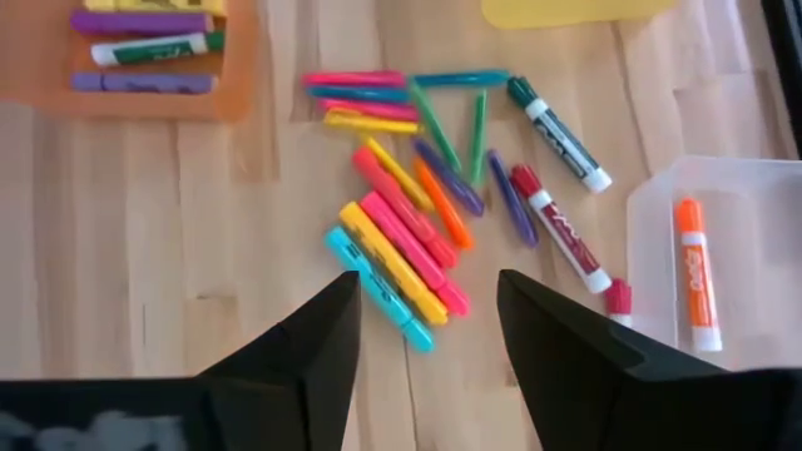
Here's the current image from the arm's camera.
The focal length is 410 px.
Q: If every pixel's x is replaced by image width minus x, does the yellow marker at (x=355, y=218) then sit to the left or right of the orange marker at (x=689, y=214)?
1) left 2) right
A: 2) right
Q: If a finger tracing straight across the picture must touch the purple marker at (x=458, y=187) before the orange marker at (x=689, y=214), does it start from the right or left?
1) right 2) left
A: 2) left
